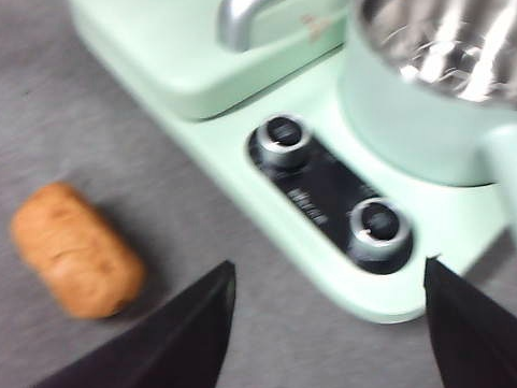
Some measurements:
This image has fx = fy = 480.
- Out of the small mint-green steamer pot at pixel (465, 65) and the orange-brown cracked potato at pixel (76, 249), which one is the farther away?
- the small mint-green steamer pot
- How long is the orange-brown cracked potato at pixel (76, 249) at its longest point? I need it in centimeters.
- 9.1 centimeters
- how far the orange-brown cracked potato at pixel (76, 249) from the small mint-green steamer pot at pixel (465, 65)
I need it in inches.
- 11.4 inches
